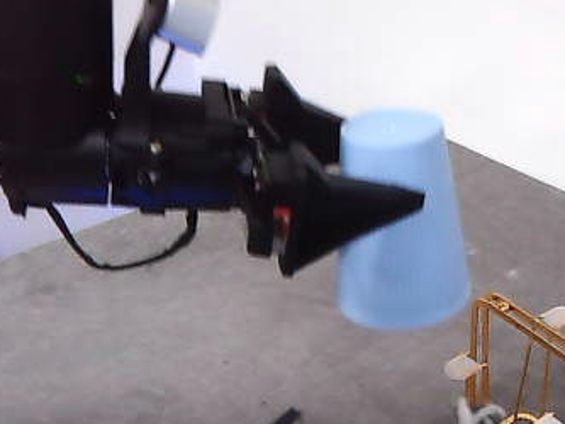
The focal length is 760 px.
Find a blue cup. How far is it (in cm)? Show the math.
Location: (402, 280)
Endpoints: (403, 109), (403, 328)
Apparent size = 328 - 109 = 219 px
Physical size ≈ 12.4 cm
Distance from the camera = focal length × physical size / apparent size = 760 × 12.4 / 219 = 43.0 cm
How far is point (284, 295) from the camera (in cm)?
84.1
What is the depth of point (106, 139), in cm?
36.3
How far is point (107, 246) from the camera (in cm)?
91.6
